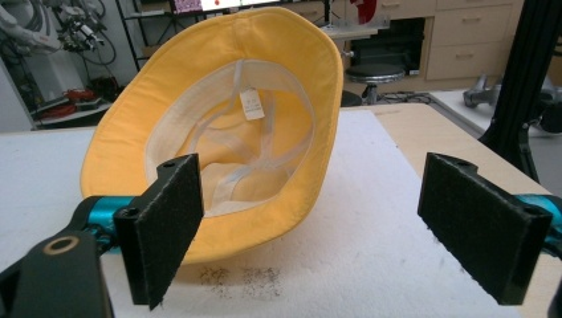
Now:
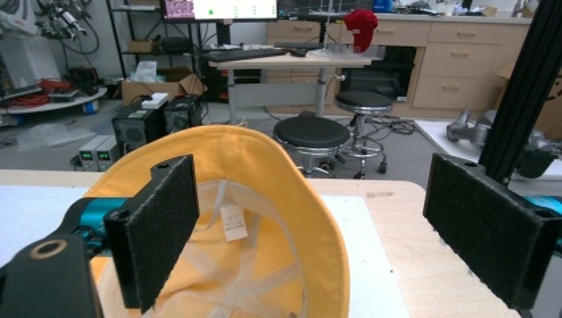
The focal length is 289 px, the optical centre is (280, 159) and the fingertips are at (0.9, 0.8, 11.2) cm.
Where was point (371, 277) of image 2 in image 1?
[379, 151]
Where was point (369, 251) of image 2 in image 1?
[377, 137]
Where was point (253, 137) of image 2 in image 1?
[262, 13]
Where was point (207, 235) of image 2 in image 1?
[230, 121]
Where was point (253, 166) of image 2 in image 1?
[263, 36]
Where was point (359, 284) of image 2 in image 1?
[369, 154]
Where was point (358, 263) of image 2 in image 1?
[367, 144]
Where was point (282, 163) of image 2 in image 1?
[293, 24]
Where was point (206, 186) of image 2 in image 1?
[225, 70]
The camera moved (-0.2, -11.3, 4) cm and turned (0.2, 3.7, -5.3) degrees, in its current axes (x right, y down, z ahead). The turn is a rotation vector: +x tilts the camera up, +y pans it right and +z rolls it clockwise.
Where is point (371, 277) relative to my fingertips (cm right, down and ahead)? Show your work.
Same point in image 1: (379, 151)
Lens distortion: small
Without the rotation = (379, 151) rotated by (-0.2, -3.7, 5.3) degrees = (359, 160)
Disparity in y = 160 − 277 = -117 px
Pixels from centre = 160 − 159 = 1 px
Depth = (focal length × move down − pixels from centre × move ahead) ÷ disparity = (289 × (-11.3) − 1 × 4) ÷ (-117) = (-3265.7 − 4) ÷ (-117) = -3269.7 ÷ (-117) = 27.9 cm
Right of the camera ≈ 8.9 cm
Down from the camera ≈ 11.5 cm
Offset = (right, down, depth) − fingertips = (8.9, 11.5, 27.9) − (0.9, 0.8, 11.2) = (8.0, 10.7, 16.7) cm
Between the fingers? no
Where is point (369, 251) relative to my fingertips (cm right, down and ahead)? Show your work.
Same point in image 1: (377, 137)
Lens distortion: small
Without the rotation = (377, 137) rotated by (-0.2, -3.7, 5.3) degrees = (358, 146)
Disparity in y = 146 − 251 = -105 px
Pixels from centre = 146 − 159 = -13 px
Depth = (focal length × move down − pixels from centre × move ahead) ÷ disparity = (289 × (-11.3) − (-13) × 4) ÷ (-105) = (-3265.7 − (-52)) ÷ (-105) = -3213.7 ÷ (-105) = 30.6 cm
Right of the camera = (x − centre x) × depth ÷ focal length = (369 − 280) × 30.6 ÷ 289 = 9.4 cm
Down from the camera = (y − centre y) × depth ÷ focal length = (251 − 159) × 30.6 ÷ 289 = 9.7 cm
Offset = (right, down, depth) − fingertips = (9.4, 9.7, 30.6) − (0.9, 0.8, 11.2) = (8.5, 8.9, 19.4) cm
Between the fingers? no
